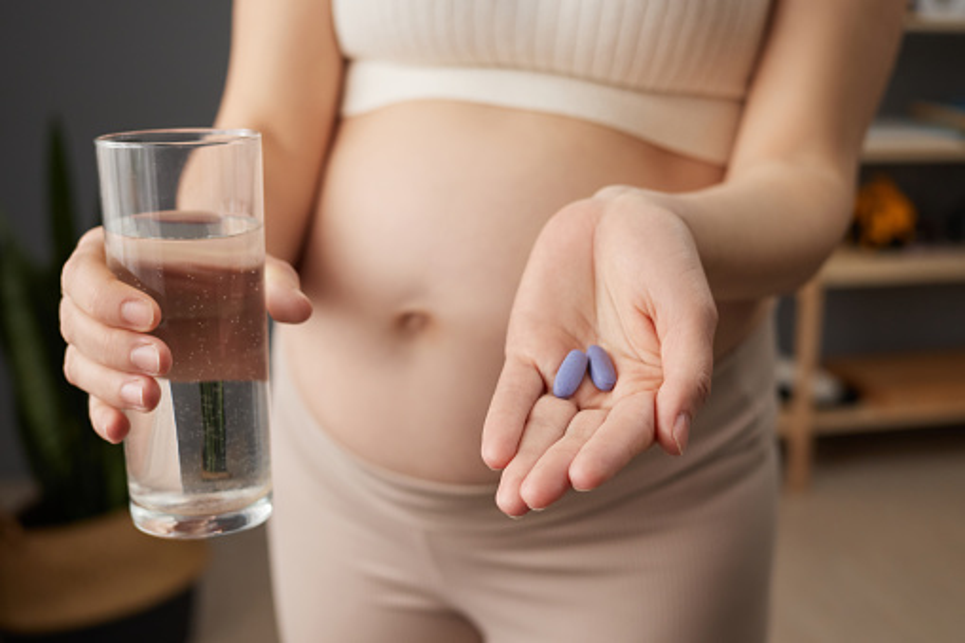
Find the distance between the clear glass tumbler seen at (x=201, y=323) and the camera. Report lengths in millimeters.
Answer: 552 millimeters
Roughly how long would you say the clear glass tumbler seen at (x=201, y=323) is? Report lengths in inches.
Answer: 6 inches
